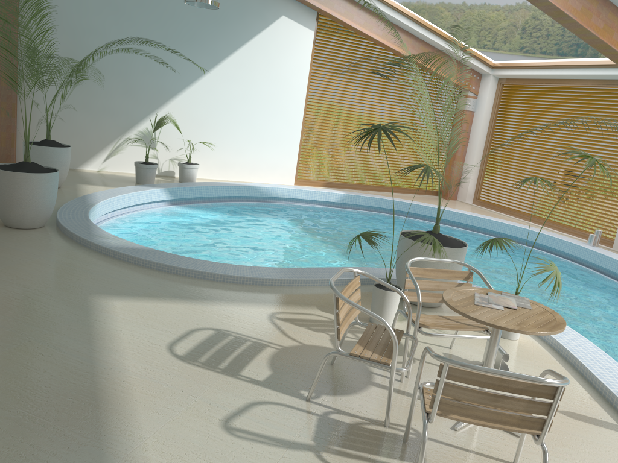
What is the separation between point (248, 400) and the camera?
3132 mm

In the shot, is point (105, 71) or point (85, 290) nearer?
point (85, 290)

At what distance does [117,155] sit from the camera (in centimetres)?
1019

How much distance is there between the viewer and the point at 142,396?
301 centimetres

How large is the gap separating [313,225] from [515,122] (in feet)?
19.9

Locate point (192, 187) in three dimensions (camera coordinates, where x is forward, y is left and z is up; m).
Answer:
(9.55, 2.07, 0.79)

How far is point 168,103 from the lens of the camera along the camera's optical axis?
10.3m

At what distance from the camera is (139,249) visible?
213 inches

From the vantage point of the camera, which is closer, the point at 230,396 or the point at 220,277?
the point at 230,396

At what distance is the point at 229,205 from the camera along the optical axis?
33.0 ft

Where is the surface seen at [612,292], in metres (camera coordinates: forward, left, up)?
(7.71, -4.38, -0.88)

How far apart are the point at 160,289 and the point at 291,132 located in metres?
7.38

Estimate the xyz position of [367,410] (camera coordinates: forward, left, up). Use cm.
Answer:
(320, -35, -107)

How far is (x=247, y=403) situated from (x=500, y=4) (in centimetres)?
1717

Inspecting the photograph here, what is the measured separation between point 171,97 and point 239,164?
6.21 ft

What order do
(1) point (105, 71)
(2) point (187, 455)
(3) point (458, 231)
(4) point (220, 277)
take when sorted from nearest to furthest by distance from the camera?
1. (2) point (187, 455)
2. (4) point (220, 277)
3. (1) point (105, 71)
4. (3) point (458, 231)

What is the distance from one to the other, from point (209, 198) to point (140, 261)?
4979 mm

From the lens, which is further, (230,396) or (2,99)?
(2,99)

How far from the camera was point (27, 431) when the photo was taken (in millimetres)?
2584

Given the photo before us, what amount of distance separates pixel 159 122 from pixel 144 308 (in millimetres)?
6195

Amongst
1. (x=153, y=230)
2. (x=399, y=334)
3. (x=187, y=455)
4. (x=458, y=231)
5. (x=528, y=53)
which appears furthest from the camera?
(x=528, y=53)

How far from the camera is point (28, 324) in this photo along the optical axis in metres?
3.68

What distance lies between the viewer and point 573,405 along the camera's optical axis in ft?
11.9
